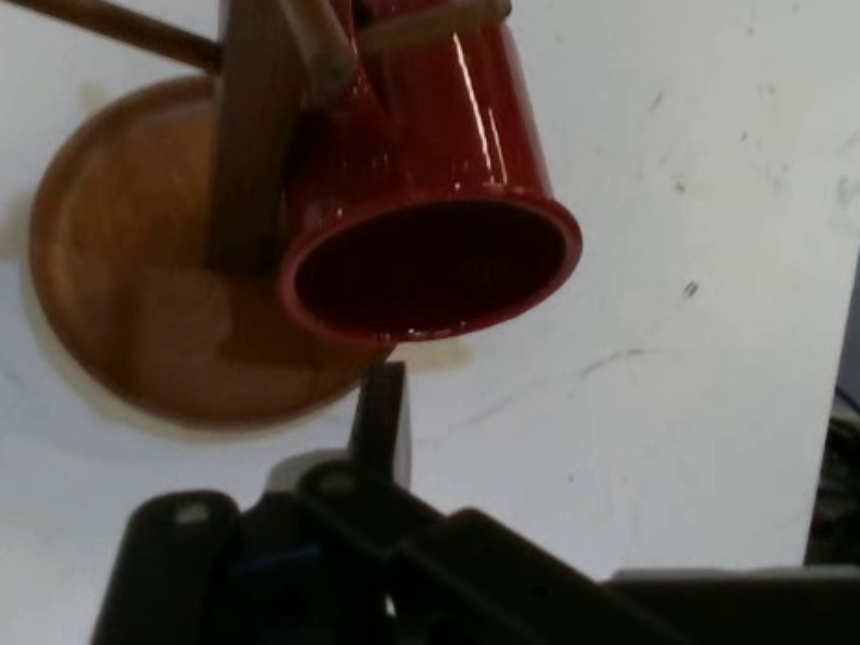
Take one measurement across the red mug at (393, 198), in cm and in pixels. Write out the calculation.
Real size ~ 8.3 cm
Edge pixels: (286, 224), (542, 163)
Size in pixels = sqrt((542 - 286)**2 + (224 - 163)**2) = 263 px
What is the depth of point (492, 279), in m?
0.405
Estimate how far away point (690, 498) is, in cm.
44.0
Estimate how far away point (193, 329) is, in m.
0.416
